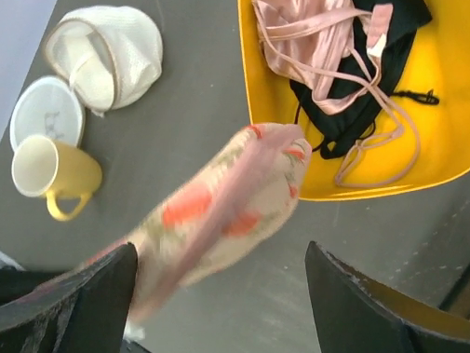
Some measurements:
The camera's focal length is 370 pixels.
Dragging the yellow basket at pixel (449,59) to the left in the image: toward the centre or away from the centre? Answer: toward the centre
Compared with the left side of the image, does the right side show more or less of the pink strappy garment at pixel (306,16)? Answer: more
